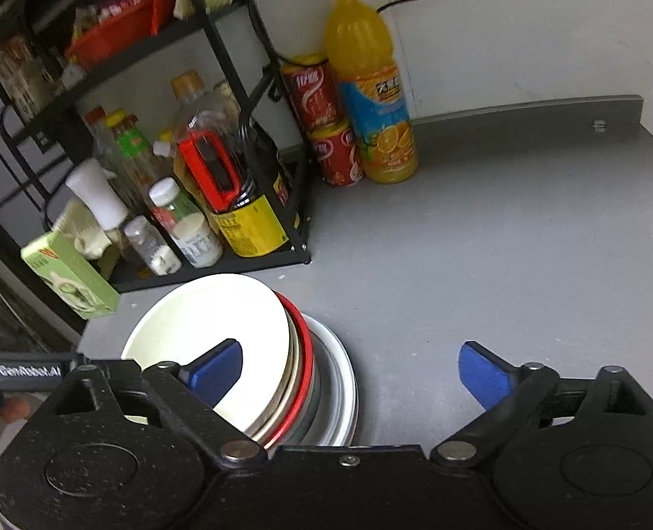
The orange juice bottle at pixel 373,93 has a depth from the camera of thirty-nine centimetres.
The camera's distance to point 473,102 comes out to forty-eight centimetres.
Looking at the white bowl at pixel 210,319 and point 323,184, what sits nearer the lens is the white bowl at pixel 210,319.
